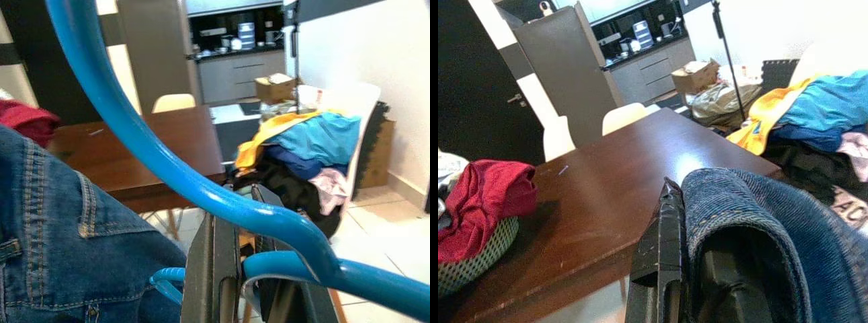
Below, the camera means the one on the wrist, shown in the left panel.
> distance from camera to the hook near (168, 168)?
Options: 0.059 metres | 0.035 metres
0.059 metres
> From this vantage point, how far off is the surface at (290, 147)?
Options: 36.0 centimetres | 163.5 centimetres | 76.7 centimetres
76.7 centimetres
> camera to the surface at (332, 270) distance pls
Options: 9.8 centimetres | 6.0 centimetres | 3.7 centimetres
6.0 centimetres
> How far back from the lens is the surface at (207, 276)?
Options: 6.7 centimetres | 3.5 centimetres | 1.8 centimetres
6.7 centimetres
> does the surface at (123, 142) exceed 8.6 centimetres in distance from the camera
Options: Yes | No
No
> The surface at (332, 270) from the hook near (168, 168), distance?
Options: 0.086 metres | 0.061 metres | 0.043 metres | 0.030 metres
0.043 metres
